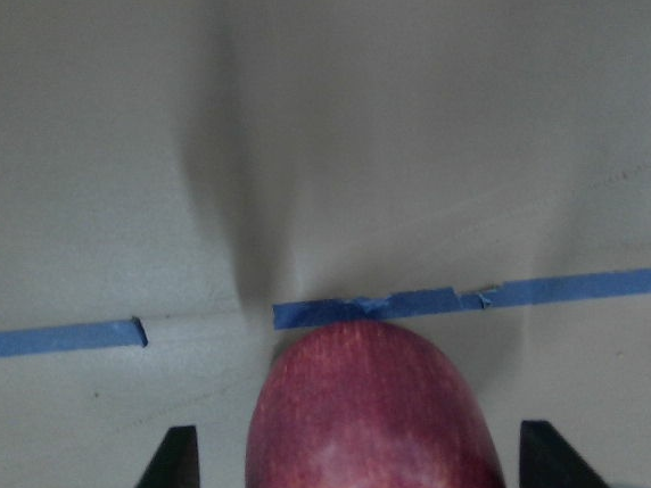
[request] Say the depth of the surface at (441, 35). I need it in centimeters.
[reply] ~13.9 centimeters
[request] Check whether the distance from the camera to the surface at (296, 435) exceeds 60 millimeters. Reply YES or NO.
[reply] YES
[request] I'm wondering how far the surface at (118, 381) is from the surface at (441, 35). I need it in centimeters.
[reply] ~15.0 centimeters
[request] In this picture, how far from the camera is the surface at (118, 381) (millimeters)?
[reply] ~181 millimeters
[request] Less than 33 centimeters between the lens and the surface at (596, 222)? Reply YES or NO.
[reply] YES
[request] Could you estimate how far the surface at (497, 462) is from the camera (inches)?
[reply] ~5.6 inches
